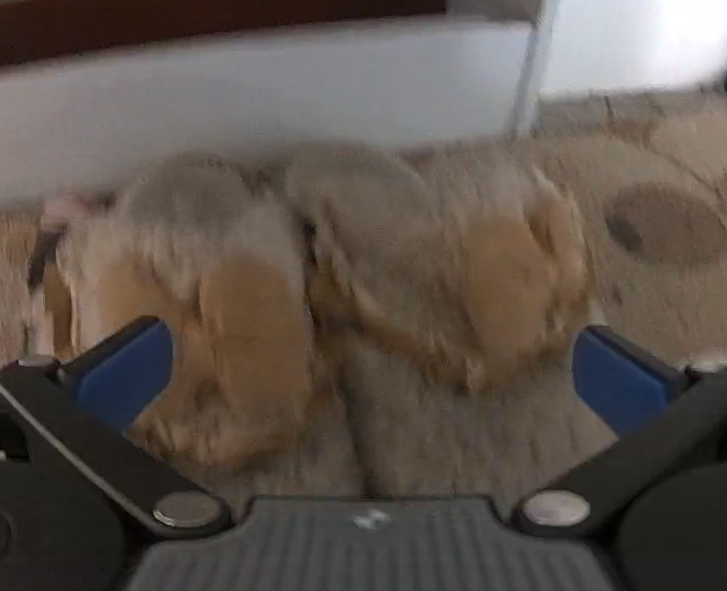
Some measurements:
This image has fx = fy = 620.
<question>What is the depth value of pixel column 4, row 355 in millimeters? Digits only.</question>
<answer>242</answer>
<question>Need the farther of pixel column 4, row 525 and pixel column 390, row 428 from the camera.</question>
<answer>pixel column 390, row 428</answer>
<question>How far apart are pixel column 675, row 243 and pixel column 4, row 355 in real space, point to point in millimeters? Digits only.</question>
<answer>334</answer>
